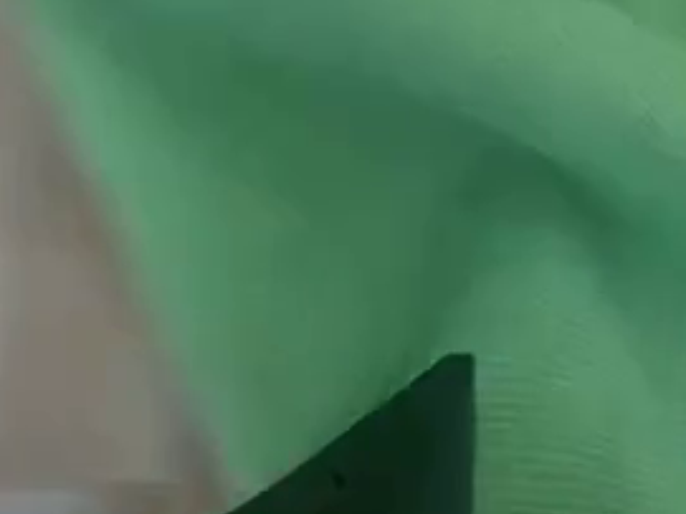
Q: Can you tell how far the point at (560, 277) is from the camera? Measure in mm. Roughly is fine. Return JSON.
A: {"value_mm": 132}
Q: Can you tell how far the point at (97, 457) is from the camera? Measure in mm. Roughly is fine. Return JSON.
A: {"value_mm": 140}
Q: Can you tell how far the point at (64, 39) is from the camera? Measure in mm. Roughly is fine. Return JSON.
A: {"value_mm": 150}
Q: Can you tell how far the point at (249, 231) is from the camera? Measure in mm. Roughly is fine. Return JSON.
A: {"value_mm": 140}
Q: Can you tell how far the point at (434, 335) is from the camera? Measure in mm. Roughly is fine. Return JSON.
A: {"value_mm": 133}
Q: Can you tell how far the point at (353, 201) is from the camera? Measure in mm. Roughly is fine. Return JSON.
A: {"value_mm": 137}
